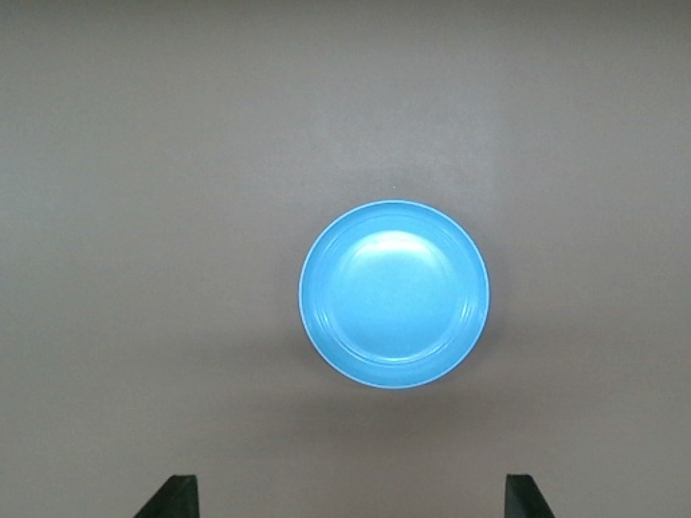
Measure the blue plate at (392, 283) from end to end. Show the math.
Actual size ≈ 19.7 cm
Edge pixels: (310, 336), (478, 252)
Size in the image = sqrt((478 - 310)^2 + (336 - 252)^2) = 188 px
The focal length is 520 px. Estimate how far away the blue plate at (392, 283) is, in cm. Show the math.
Distance from the camera = focal length * actual size / size in the image = 520 * 19.7 / 188 = 54.5 cm
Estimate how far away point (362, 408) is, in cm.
57.8
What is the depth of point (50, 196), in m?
0.555
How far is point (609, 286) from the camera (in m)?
0.563
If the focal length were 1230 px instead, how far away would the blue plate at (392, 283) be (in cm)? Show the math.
Distance from the camera = focal length * actual size / size in the image = 1230 * 19.7 / 188 = 128.9 cm
